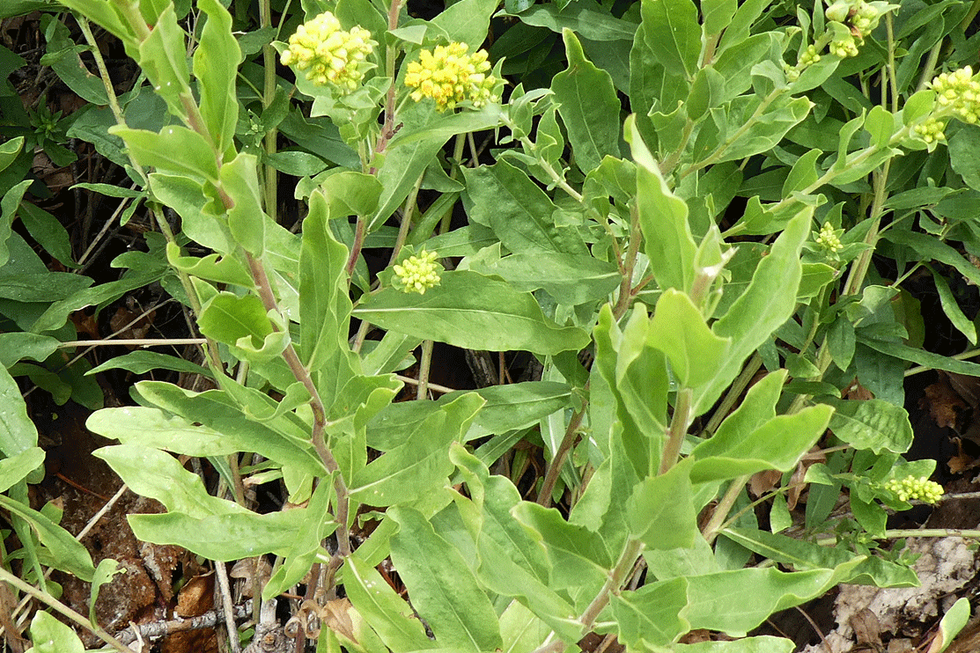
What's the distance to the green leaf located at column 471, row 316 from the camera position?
427 millimetres
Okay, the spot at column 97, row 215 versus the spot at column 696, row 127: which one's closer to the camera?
The spot at column 696, row 127
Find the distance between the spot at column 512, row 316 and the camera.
430 millimetres
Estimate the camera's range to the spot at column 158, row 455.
446 millimetres
